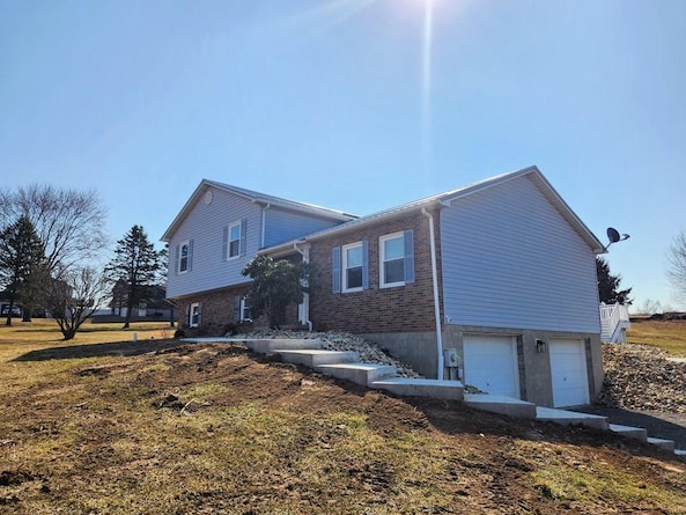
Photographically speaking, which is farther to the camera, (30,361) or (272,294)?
(272,294)

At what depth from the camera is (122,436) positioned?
191 inches

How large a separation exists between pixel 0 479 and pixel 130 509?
1.35 meters

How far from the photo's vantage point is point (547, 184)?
1390 cm

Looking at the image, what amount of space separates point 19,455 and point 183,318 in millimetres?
18138

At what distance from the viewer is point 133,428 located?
5107 millimetres

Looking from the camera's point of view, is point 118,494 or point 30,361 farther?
point 30,361

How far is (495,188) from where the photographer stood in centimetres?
1253

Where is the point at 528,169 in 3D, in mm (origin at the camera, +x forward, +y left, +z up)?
(13340, -5331, 2532)

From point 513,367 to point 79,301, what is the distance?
2169 centimetres

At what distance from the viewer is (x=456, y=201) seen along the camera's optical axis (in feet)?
36.7

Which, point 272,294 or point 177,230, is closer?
point 272,294

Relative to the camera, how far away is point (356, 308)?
12.0m

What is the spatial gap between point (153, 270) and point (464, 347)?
47.0 m

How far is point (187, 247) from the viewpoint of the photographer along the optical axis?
20.4 meters

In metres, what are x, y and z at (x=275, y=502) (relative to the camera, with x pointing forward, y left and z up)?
(3.67, 0.54, -1.98)

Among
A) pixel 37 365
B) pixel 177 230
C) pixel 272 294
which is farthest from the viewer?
pixel 177 230

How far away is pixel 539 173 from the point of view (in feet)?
44.7

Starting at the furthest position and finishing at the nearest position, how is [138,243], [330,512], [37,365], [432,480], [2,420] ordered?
[138,243]
[37,365]
[2,420]
[432,480]
[330,512]

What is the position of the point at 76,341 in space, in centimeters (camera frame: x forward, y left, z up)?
(2123, 1249, -397)

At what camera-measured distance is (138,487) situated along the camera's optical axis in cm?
377

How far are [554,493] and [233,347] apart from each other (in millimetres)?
6556

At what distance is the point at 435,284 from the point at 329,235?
392cm
